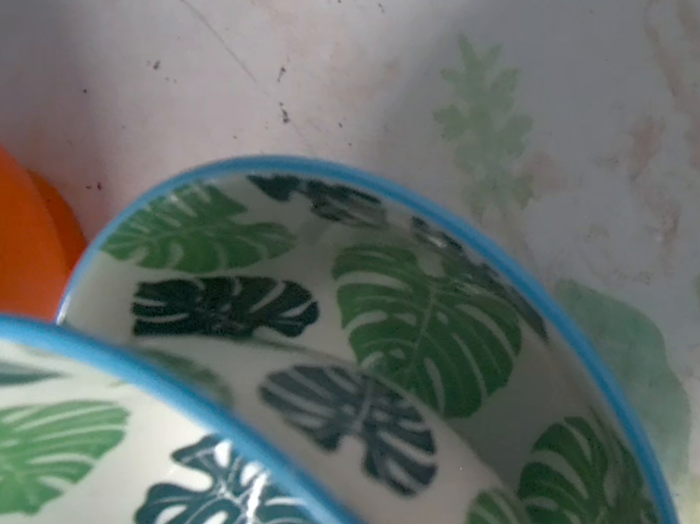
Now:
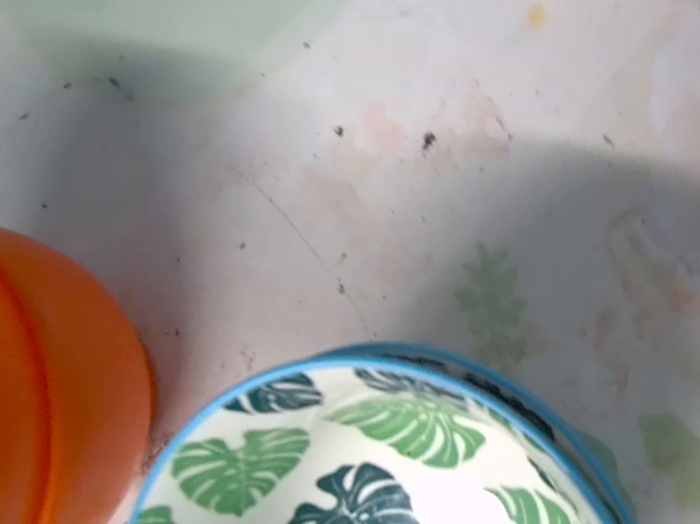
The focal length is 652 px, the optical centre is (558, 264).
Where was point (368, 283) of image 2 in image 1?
[318, 106]
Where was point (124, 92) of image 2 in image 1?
out of view
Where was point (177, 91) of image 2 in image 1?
out of view
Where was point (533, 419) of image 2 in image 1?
[516, 290]
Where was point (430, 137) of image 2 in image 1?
out of view
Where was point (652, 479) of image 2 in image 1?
out of view
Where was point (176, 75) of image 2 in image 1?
out of view
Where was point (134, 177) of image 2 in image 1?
out of view
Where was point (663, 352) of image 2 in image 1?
out of view
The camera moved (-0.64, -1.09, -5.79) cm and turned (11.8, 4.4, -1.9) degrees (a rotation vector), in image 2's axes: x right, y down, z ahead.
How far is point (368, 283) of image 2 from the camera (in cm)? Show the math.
Same point in image 1: (318, 106)
Lens distortion: small, but non-square pixels can throw off triangulation
Estimated depth ≈ 21.2 cm
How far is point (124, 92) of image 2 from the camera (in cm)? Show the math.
Same point in image 1: out of view, so can't triangulate
Estimated depth ≈ 23.5 cm
